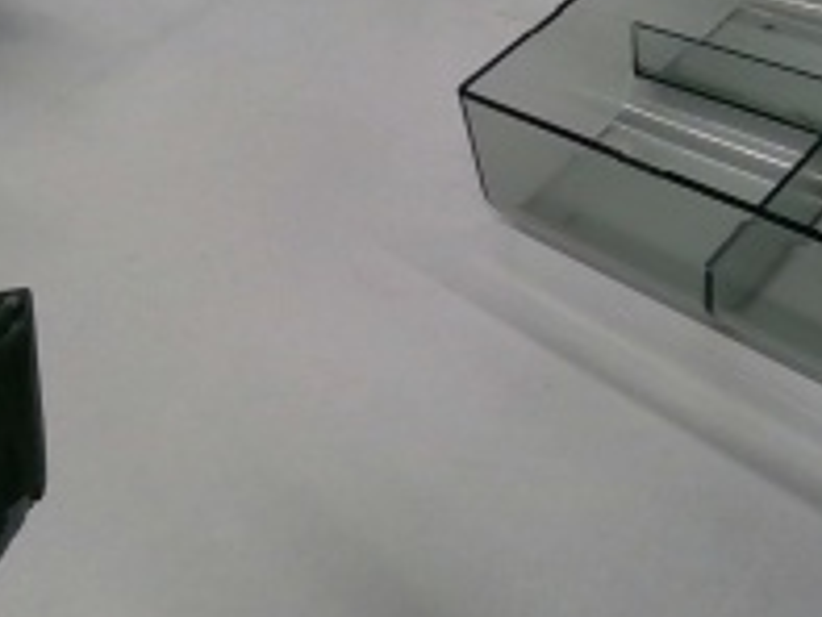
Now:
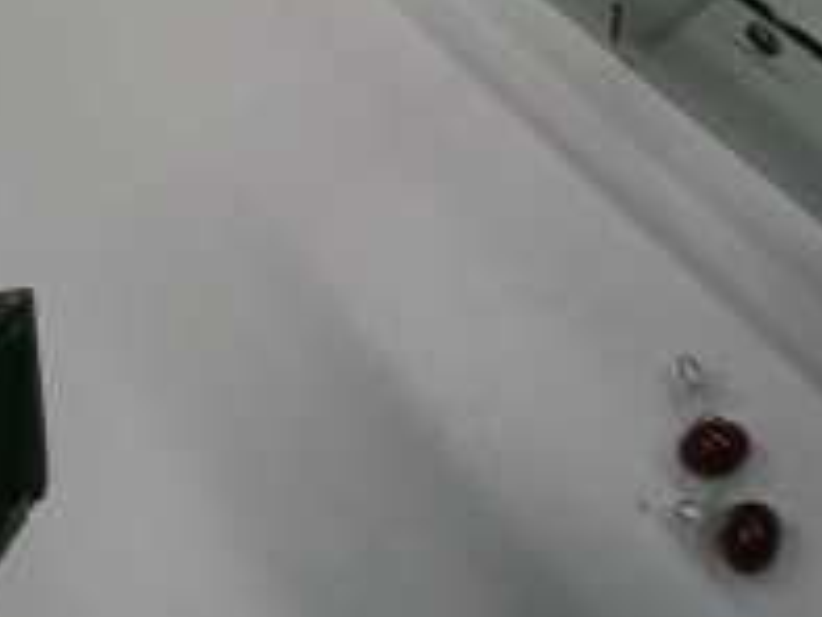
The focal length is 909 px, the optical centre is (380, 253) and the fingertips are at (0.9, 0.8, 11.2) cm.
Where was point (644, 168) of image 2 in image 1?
[765, 431]
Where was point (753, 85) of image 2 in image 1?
out of view
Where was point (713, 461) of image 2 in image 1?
out of view
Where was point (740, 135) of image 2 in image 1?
out of view
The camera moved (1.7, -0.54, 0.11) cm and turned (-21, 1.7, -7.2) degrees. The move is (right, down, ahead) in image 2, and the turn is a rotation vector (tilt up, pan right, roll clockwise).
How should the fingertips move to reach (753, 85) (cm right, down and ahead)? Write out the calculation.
Same point in image 1: out of view, so can't triangulate
Estimated depth ~ 14.9 cm
Right of the camera = (x - centre x) * depth / focal length = (753 - 380) * 14.9 / 909 = 6.1 cm
Down from the camera = (y - centre y) * depth / focal length = (85 - 253) * 14.9 / 909 = -2.8 cm
Offset = (right, down, depth) - fingertips = (6.1, -2.8, 14.9) - (0.9, 0.8, 11.2) = (5.2, -3.6, 3.7) cm
Is that point where the fingertips would close? no
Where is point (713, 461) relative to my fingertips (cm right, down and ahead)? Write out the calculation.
Same point in image 1: out of view, so can't triangulate
Estimated depth ~ 14.7 cm
Right of the camera = (x - centre x) * depth / focal length = (713 - 380) * 14.7 / 909 = 5.4 cm
Down from the camera = (y - centre y) * depth / focal length = (461 - 253) * 14.7 / 909 = 3.4 cm
Offset = (right, down, depth) - fingertips = (5.4, 3.4, 14.7) - (0.9, 0.8, 11.2) = (4.5, 2.6, 3.5) cm
Is that point where the fingertips would close? no
